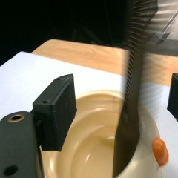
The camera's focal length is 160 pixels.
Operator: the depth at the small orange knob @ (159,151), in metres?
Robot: 0.103
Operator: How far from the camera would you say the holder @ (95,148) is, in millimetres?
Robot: 201
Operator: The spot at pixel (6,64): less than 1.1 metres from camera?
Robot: yes
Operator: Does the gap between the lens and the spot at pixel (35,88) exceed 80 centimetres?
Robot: no
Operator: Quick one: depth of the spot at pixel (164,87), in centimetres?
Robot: 24.5
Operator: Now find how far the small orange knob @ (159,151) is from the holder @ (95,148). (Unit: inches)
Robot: 4.3
